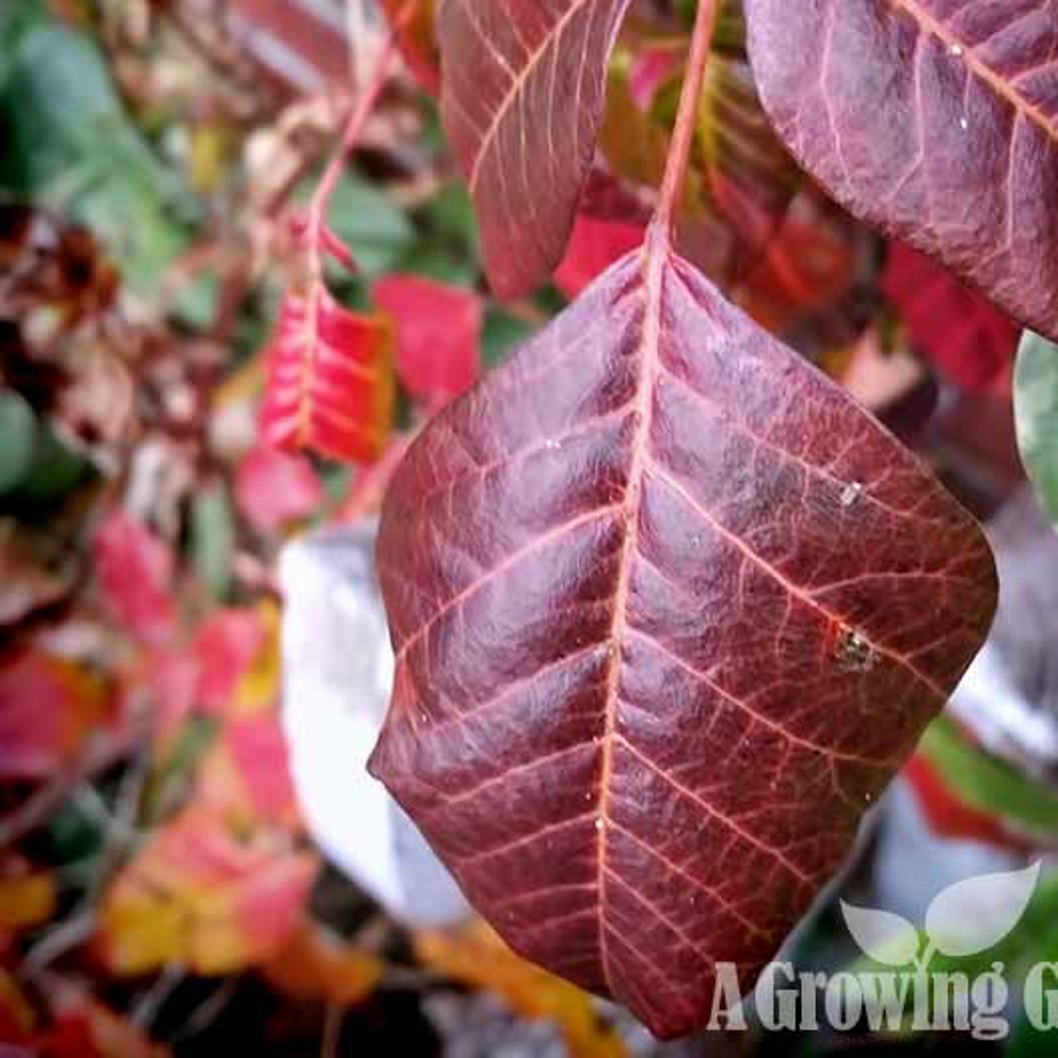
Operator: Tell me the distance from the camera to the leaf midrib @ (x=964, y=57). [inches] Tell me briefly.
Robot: The depth is 8.6 in.
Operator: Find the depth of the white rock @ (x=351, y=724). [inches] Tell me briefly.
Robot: The camera is 13.7 in from the white rock @ (x=351, y=724).
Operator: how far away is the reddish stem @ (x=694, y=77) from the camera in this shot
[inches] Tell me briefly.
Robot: Approximately 8.9 in.
